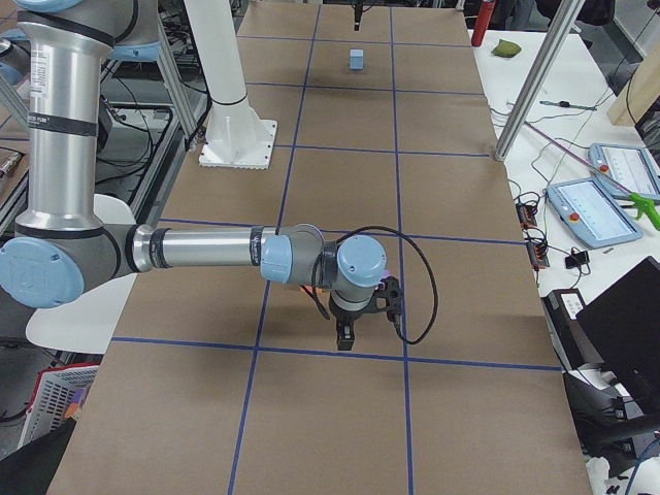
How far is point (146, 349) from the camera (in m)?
1.018
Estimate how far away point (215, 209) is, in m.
1.299
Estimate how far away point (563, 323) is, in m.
1.118
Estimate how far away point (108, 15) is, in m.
0.551
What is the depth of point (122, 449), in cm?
88.4
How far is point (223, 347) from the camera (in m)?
1.021
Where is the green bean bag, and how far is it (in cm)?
(505, 48), 203.6 cm
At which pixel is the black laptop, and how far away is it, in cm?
(622, 324), 86.7 cm
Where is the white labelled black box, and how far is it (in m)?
(562, 308), 1.133 m
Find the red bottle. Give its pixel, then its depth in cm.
(484, 17), 196.7 cm
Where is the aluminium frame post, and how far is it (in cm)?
(540, 80), 115.0 cm
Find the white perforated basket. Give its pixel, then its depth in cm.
(56, 387), 164.2 cm
